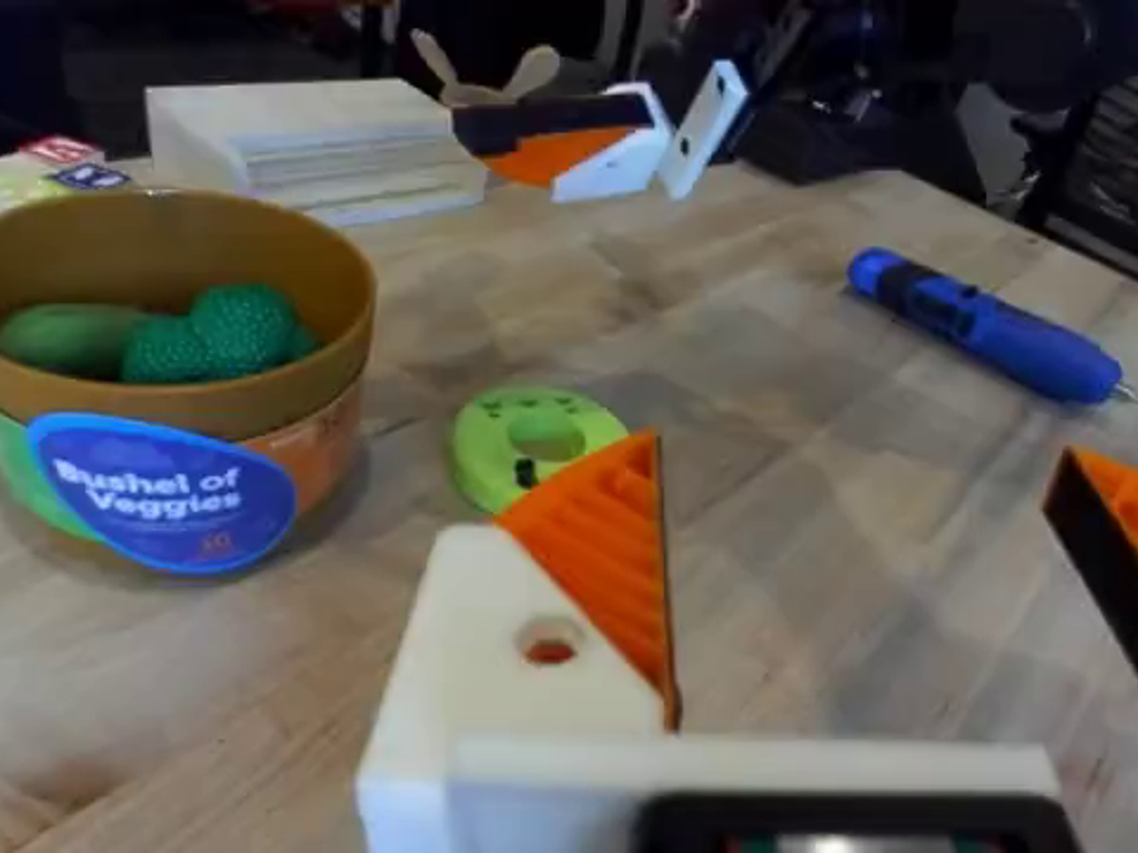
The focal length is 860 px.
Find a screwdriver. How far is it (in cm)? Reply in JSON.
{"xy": [1025, 344], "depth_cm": 60.7}
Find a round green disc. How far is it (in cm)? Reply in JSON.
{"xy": [525, 427], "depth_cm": 42.5}
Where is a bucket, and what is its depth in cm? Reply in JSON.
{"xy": [176, 472], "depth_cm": 28.1}
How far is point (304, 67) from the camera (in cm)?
302.6
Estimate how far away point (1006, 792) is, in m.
0.084
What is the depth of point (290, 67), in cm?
299.3
